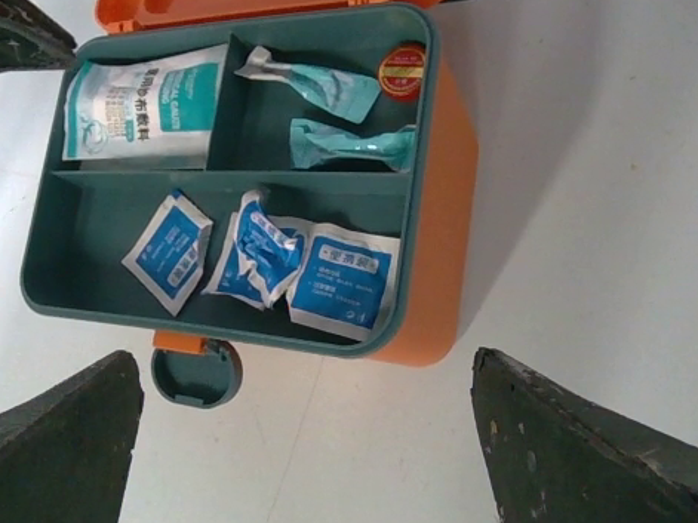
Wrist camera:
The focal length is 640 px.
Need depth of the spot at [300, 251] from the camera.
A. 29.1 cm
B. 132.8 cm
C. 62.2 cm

A. 29.1 cm

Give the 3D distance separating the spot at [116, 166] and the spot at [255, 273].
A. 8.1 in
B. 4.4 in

B. 4.4 in

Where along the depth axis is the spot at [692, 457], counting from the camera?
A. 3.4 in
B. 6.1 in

A. 3.4 in

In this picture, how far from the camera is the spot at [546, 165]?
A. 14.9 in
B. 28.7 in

A. 14.9 in

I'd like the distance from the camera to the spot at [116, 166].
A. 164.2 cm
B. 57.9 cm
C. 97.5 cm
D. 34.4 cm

D. 34.4 cm

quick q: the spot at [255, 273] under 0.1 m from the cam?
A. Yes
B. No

B. No

